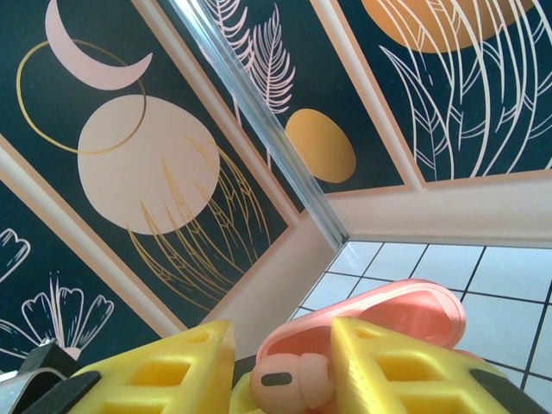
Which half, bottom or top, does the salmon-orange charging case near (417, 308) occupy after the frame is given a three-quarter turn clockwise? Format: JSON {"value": "top"}
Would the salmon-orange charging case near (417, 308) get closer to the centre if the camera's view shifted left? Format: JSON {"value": "no"}
